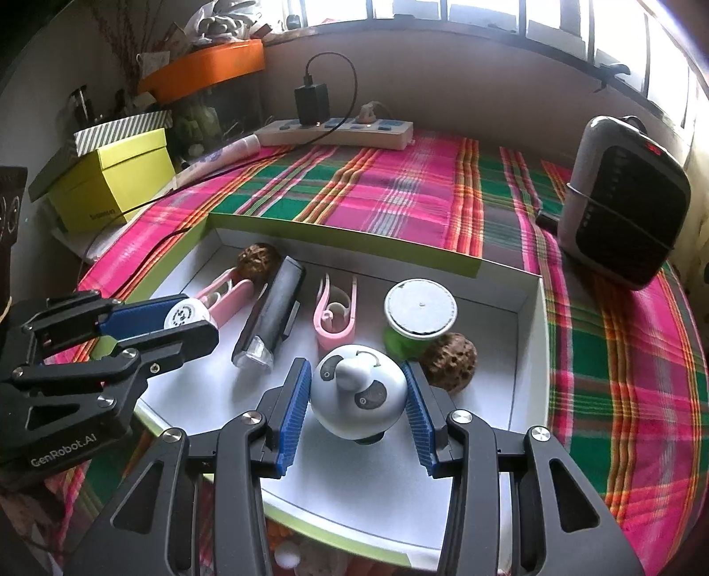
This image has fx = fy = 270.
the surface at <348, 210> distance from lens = 9.2 inches
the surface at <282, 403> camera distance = 3.4 inches
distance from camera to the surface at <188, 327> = 4.4 inches
